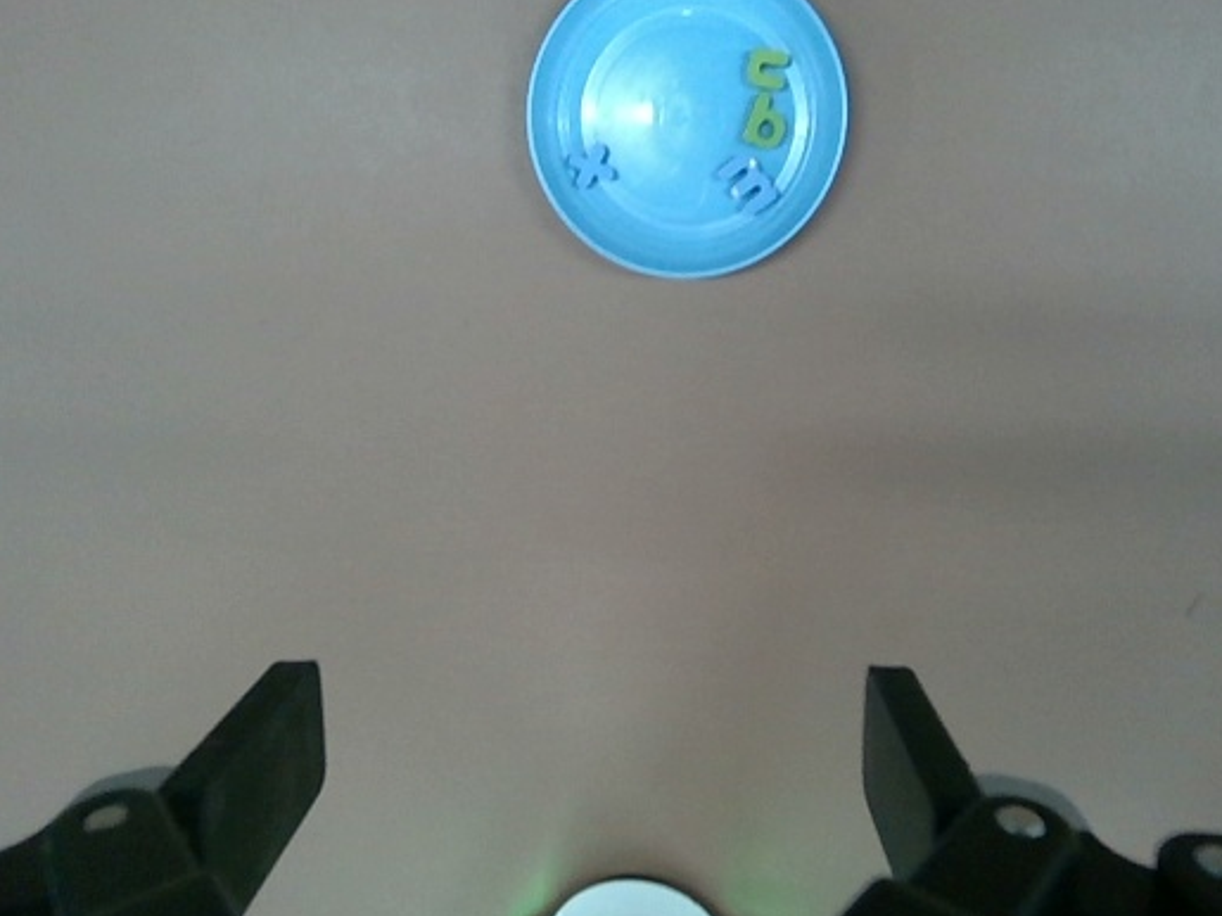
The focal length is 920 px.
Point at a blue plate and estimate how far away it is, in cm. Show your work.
Location: (656, 55)
Endpoints: (527, 113), (848, 113)
Apparent span = 848 - 527 = 321 px
Physical span ≈ 20.0 cm
Depth = focal length * physical span / apparent span = 920 * 20.0 / 321 = 57.3 cm
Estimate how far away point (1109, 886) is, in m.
0.10
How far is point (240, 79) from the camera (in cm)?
61.3
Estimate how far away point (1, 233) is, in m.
0.65
